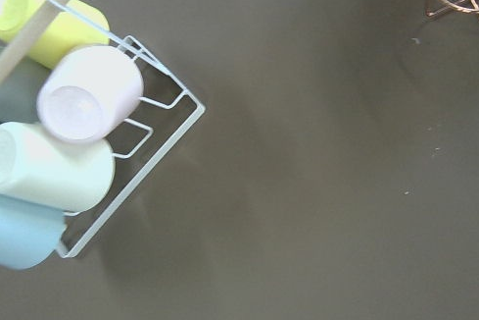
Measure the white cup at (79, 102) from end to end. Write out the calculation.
Physical size ≈ 9.2 cm
Endpoints: (50, 132), (126, 56)
Size in the image = √((126 - 50)² + (132 - 56)²) = 107 px
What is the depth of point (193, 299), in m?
0.459
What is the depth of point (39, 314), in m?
0.510
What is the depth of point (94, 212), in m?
0.508
